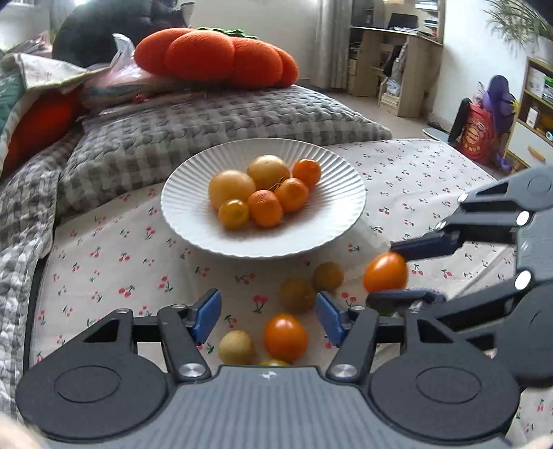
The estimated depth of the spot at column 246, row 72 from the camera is 40.2 centimetres.
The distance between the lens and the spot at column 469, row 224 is 11.9 centimetres.
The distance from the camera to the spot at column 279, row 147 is 33.0 centimetres.
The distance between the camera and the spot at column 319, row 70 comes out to 191.7 centimetres.
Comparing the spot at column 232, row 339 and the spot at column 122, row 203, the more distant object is the spot at column 122, row 203.
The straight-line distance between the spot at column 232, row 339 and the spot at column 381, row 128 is 47.2 centimetres.
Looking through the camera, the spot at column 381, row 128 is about 44.7 centimetres away.
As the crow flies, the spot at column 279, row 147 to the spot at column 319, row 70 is 213.5 centimetres.
